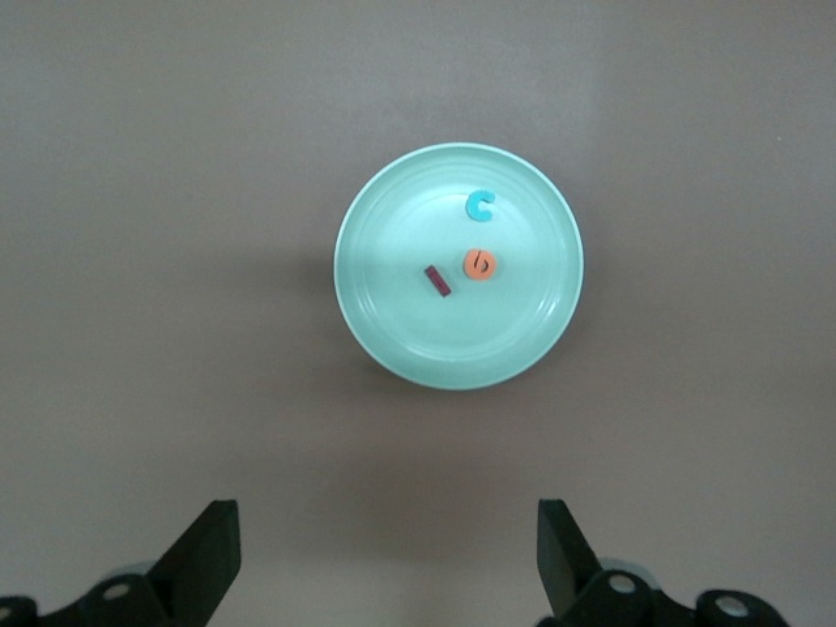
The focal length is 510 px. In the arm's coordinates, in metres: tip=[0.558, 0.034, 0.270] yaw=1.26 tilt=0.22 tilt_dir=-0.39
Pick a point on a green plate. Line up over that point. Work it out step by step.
Green plate: pixel (391, 314)
Going straight down, the gripper lands at: (415, 295)
Gap right in the image ≈ -0.020 m
Gap up in the image ≈ -0.015 m
Image right, in the arm's axes = (cos(yaw), sin(yaw)) = (cos(1.26), sin(1.26)) = (0.306, 0.952)
Image up, in the arm's axes = (-sin(yaw), cos(yaw)) = (-0.952, 0.306)
Move = gap right * image right + gap up * image up = -0.020 * (0.306, 0.952) + (-0.015) * (-0.952, 0.306) = (0.008, -0.024) m
New position = tip + move = (0.558, 0.034) + (0.008, -0.024) = (0.566, 0.010) m
Length of the move = sqrt(0.008^2 + (-0.024)^2) = 0.025 m
Already lined up (within 0.02 m)? 0.025 >= 0.02, so no
